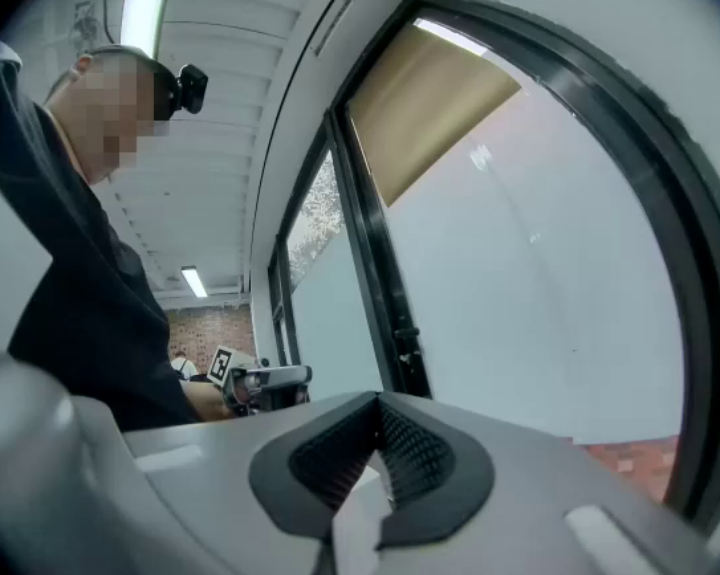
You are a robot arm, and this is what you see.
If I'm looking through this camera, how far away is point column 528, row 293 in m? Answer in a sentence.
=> It's 0.37 m away.
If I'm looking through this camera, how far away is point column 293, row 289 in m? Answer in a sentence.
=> It's 2.27 m away.
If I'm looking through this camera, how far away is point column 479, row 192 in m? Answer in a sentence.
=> It's 0.45 m away.
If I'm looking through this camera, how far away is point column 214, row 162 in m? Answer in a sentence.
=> It's 1.43 m away.
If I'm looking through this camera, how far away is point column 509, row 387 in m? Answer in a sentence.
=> It's 0.39 m away.
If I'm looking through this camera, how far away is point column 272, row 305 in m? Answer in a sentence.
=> It's 3.40 m away.
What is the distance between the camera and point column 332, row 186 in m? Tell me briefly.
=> Somewhere near 1.22 m.
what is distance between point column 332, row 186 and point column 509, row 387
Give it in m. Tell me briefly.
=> Approximately 1.35 m.
